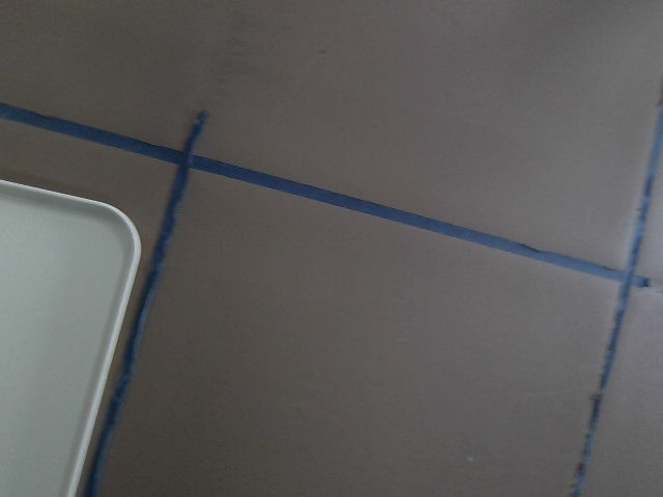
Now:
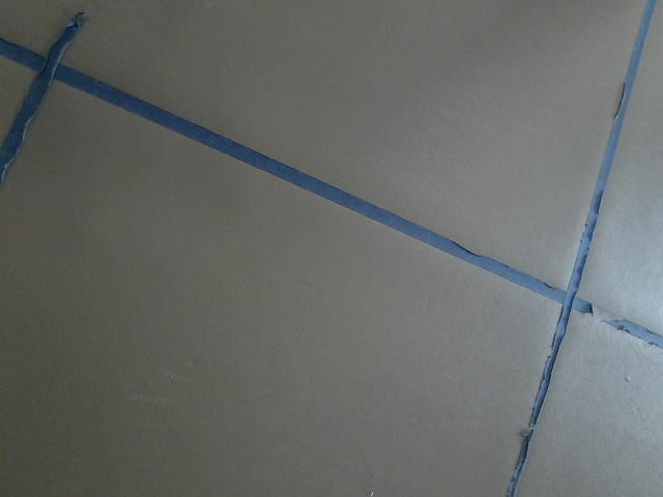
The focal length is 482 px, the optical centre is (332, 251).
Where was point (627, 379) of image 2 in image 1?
out of view
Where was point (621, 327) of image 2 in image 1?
out of view
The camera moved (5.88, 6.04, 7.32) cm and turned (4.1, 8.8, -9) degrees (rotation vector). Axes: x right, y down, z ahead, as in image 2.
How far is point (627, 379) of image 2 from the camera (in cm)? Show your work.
In image 1: out of view, so can't triangulate
Depth by eye ≈ 40.1 cm
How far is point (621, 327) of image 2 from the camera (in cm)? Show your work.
In image 1: out of view, so can't triangulate
Depth by eye ≈ 40.1 cm
